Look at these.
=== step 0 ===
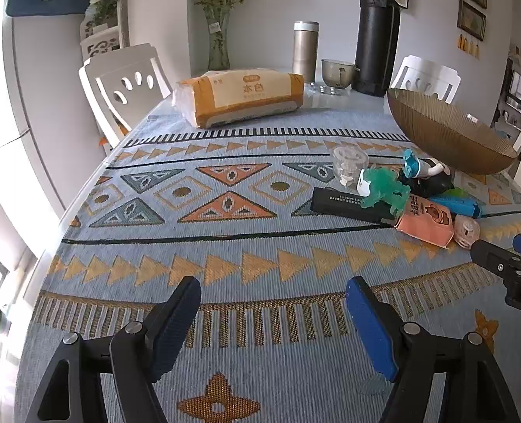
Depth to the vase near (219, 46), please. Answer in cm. About 78.0 centimeters.
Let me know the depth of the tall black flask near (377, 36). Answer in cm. About 45.4 centimeters.
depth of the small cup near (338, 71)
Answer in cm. About 55.2 centimeters.
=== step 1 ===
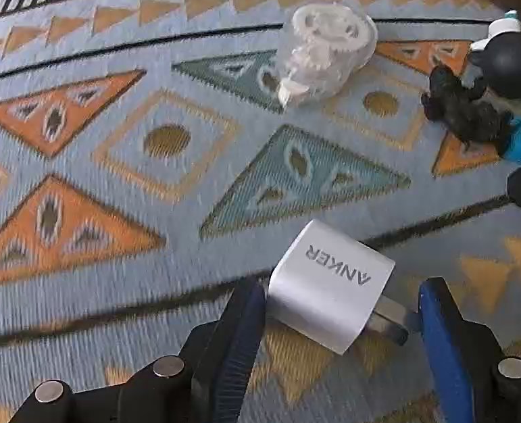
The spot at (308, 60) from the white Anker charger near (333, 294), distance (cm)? About 11.0 centimeters.
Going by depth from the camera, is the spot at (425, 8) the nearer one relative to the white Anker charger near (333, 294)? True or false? False.
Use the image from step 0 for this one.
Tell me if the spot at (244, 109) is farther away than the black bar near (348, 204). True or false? True.
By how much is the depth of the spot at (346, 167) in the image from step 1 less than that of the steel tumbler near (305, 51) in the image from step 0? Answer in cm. 37.3 centimeters.
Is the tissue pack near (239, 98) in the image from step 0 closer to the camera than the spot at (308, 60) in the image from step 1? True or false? False.
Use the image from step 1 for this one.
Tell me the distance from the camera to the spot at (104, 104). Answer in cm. About 16.6 centimeters.
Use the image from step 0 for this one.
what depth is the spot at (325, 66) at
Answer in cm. About 56.7 centimeters.
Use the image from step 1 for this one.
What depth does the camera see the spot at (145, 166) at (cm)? About 15.3 centimeters.
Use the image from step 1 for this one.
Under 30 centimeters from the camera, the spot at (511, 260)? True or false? True.
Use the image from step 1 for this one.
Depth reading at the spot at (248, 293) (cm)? About 10.9 centimeters.
